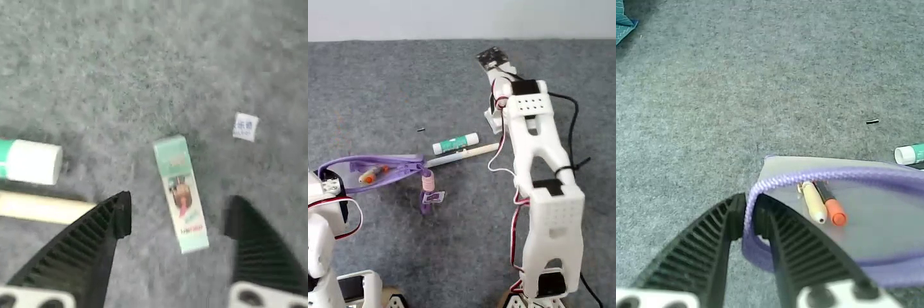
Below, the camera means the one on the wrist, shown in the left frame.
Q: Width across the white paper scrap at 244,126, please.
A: 1.3 centimetres
